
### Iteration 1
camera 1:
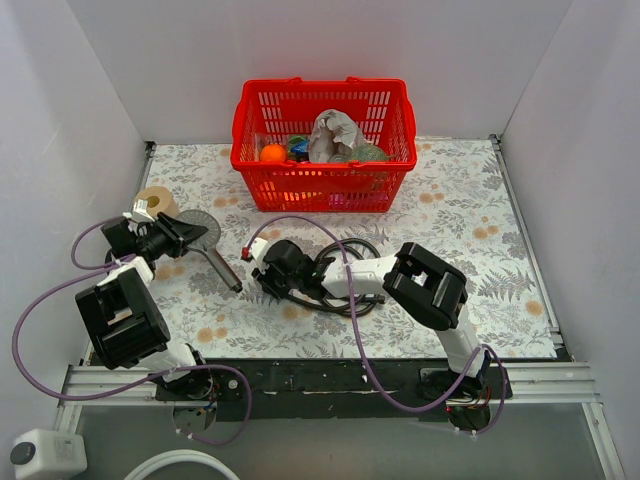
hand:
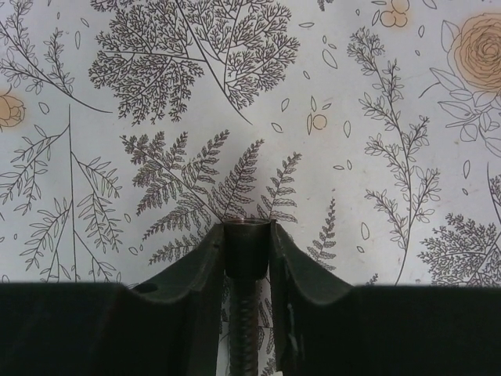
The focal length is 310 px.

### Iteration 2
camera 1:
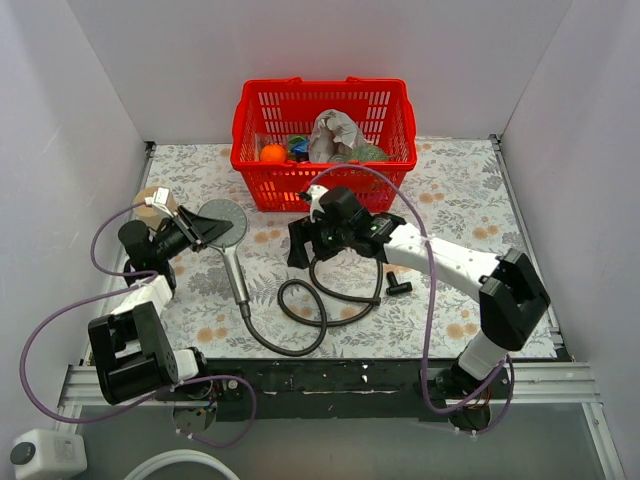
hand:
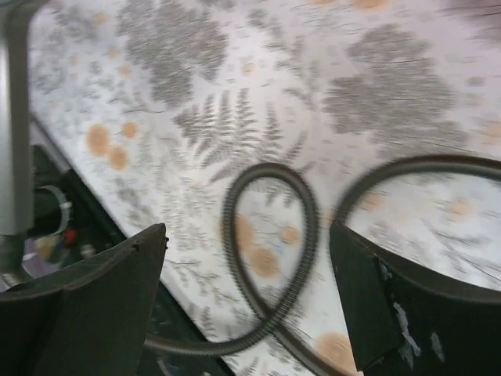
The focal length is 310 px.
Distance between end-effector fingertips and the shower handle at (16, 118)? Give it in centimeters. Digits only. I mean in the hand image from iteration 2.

13.6

